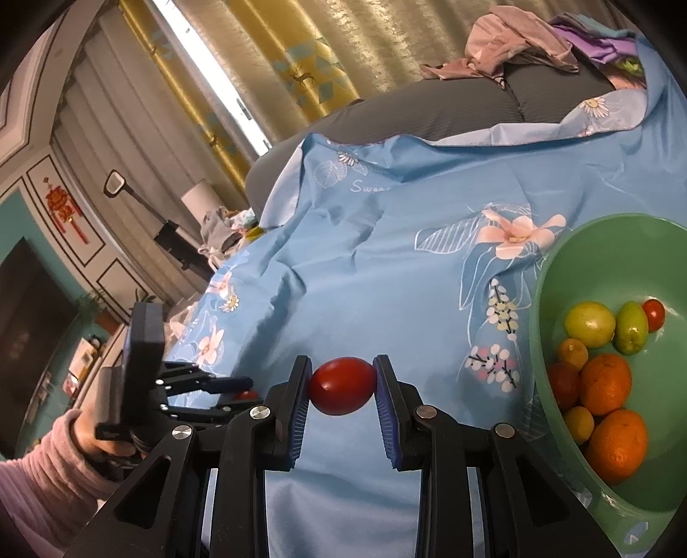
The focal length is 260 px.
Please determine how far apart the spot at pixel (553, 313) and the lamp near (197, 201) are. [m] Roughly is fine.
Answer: About 1.32 metres.
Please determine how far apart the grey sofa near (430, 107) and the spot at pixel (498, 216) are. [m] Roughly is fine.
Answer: About 0.36 metres.
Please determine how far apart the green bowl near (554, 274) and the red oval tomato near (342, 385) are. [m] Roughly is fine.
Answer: About 0.15 metres.
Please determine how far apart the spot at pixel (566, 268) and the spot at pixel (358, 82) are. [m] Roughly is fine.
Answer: About 1.01 metres.
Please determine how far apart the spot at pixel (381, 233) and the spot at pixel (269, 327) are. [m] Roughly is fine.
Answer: About 0.21 metres.
